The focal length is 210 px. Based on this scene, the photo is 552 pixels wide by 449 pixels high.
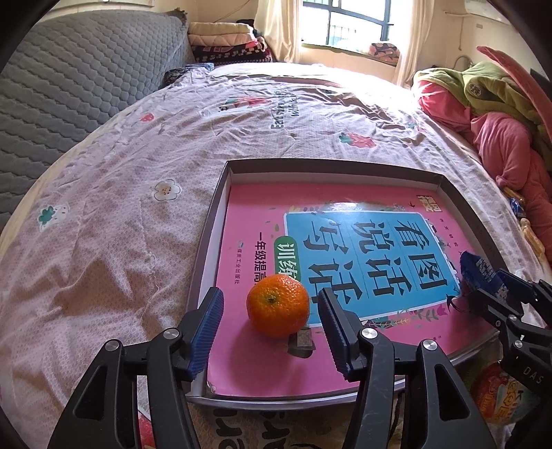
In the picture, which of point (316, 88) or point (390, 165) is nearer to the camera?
point (390, 165)

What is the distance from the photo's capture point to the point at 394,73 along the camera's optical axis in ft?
5.925

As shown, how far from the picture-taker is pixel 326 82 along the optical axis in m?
0.591

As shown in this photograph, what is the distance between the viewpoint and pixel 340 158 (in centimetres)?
28.6

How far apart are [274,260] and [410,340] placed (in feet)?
0.420

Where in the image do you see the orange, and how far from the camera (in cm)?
(277, 305), 11.7 cm

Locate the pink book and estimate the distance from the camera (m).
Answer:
(345, 242), 0.185 m

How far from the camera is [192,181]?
0.235 m

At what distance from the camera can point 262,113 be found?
0.375 meters

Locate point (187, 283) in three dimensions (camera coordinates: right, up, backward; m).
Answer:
(-0.066, -0.035, -0.153)

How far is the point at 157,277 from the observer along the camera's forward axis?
0.161m

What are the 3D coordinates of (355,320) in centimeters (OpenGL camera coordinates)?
(3.6, -3.7, -8.4)

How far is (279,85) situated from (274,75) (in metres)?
0.205

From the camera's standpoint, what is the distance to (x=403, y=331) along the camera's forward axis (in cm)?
12.7

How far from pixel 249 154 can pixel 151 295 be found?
223 mm

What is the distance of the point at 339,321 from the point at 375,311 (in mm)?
78

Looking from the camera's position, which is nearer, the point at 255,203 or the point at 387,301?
the point at 387,301

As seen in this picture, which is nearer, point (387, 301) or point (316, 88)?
point (387, 301)

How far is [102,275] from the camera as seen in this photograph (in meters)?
0.147

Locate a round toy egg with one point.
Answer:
(503, 398)
